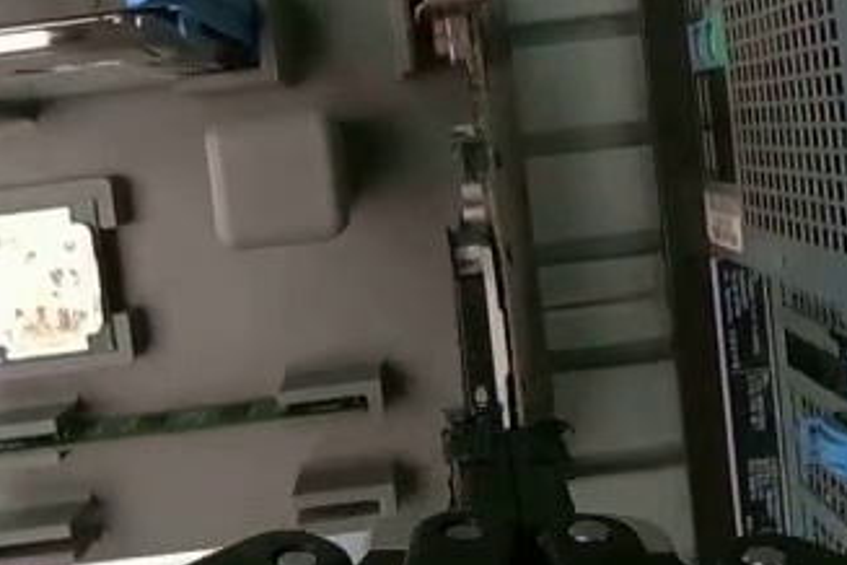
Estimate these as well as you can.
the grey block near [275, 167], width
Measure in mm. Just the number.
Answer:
29
